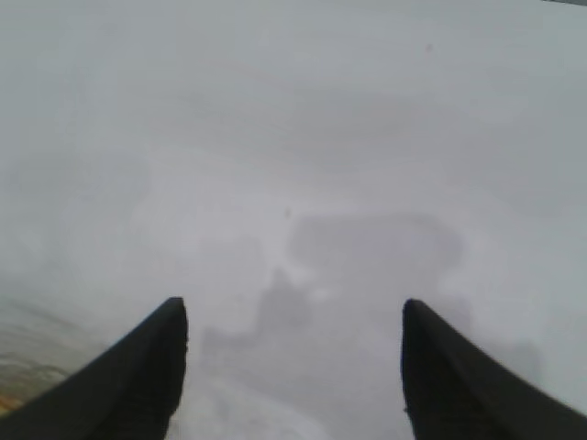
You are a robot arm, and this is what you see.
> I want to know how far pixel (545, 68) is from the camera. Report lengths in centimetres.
Somewhere near 26.8 centimetres.
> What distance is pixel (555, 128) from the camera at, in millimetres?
It's about 260 millimetres away.
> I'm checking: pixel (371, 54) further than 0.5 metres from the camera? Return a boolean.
false
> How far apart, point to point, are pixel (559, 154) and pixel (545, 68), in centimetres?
5.2 centimetres or so.
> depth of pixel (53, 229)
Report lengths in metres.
The depth is 0.291 metres.
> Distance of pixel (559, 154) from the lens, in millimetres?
About 256 millimetres from the camera.
